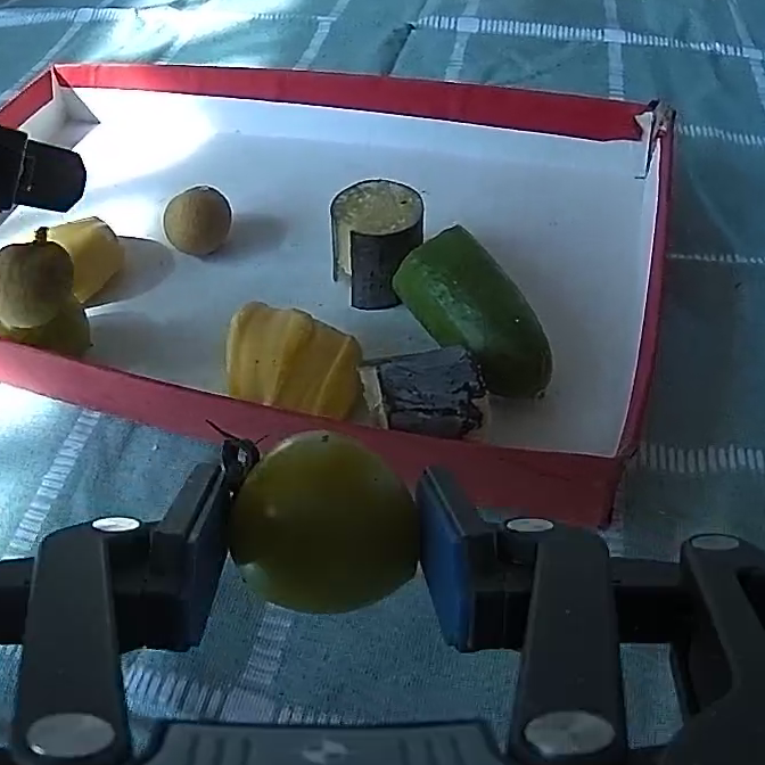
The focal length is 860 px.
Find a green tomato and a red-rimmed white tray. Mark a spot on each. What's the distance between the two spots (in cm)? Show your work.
Green tomato: at (319, 521), depth ≈ 12.5 cm
Red-rimmed white tray: at (559, 183), depth ≈ 36.1 cm
Difference in the image plane ≈ 13.1 cm
Depth difference = 36.1 - 12.5 = 23.6 cm
Total distance = √(difference in the image plane² + depth difference²) = √(13.1² + 23.6²) = 27.0 cm
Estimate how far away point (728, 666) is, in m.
0.062
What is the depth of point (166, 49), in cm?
52.3
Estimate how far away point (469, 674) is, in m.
0.209
